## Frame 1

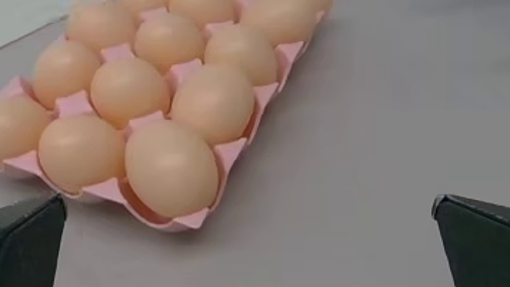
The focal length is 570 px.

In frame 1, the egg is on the left.
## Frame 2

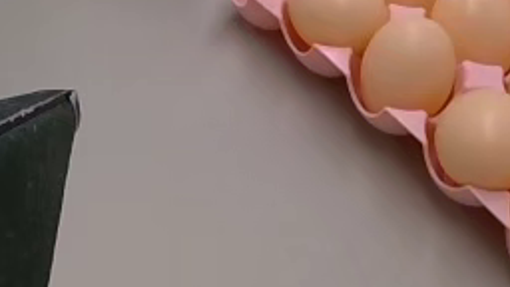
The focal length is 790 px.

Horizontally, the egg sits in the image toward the right.
